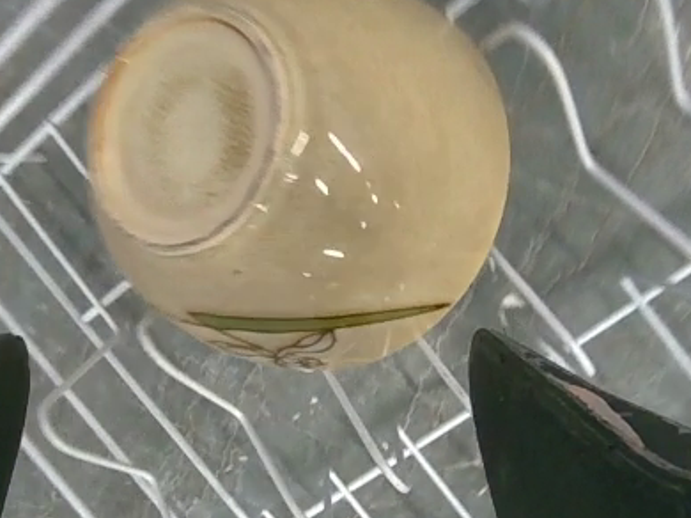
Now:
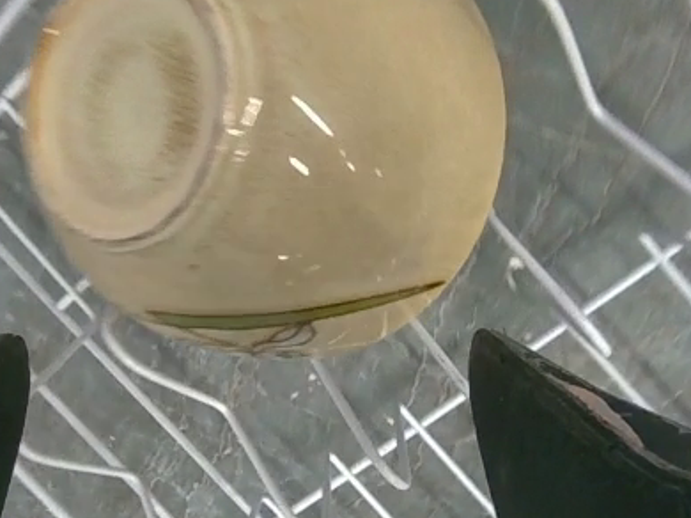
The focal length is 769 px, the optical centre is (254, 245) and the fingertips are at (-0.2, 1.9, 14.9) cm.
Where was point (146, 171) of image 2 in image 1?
[200, 187]
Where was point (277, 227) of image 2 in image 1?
[312, 243]
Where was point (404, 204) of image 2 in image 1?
[418, 234]
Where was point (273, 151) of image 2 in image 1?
[316, 177]
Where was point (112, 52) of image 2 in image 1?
[175, 84]
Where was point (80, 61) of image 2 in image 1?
[145, 90]
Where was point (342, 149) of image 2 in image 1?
[369, 182]
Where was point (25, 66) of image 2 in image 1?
[75, 96]
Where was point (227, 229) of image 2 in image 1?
[269, 241]
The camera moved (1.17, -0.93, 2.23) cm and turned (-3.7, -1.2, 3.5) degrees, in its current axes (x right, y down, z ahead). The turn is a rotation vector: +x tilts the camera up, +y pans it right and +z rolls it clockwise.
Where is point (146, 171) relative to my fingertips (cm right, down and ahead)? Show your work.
Match in image 1: (200, 187)
Lens distortion: small
Corrected for the turn = (200, 187) rotated by (3.7, 1.2, -3.5) degrees = (211, 140)
Parallax in x = 211 - 146 = 65 px
Pixels from centre = 211 - 254 = -43 px
Depth = (focal length * move right - pixels from centre * move ahead) / parallax = (769 * 1.17 - (-43) * 2.23) / 65 = (899.73 - (-95.89)) / 65 = 995.62 / 65 = 15.3 cm
Right of the camera = (x - centre x) * depth / focal length = (146 - 254) * 15.3 / 769 = -2.1 cm
Down from the camera = (y - centre y) * depth / focal length = (171 - 245) * 15.3 / 769 = -1.5 cm
From the fingertips = (right, down, depth) - fingertips = (-2.1, -1.5, 15.3) - (-0.2, 1.9, 14.9) = (-1.9, -3.4, 0.4) cm
Is that point where the fingertips would close? no
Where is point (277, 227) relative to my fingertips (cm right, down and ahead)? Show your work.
Match in image 1: (312, 243)
Lens distortion: small
Corrected for the turn = (312, 243) rotated by (3.7, 1.2, -3.5) degrees = (327, 189)
Parallax in x = 327 - 277 = 50 px
Pixels from centre = 327 - 254 = 73 px
Depth = (focal length * move right - pixels from centre * move ahead) / parallax = (769 * 1.17 - 73 * 2.23) / 50 = (899.73 - 162.79) / 50 = 736.94 / 50 = 14.7 cm
Right of the camera = (x - centre x) * depth / focal length = (277 - 254) * 14.7 / 769 = 0.4 cm
Down from the camera = (y - centre y) * depth / focal length = (227 - 245) * 14.7 / 769 = -0.3 cm
From the fingertips = (right, down, depth) - fingertips = (0.4, -0.3, 14.7) - (-0.2, 1.9, 14.9) = (0.6, -2.2, -0.2) cm
Is that point where the fingertips would close? no
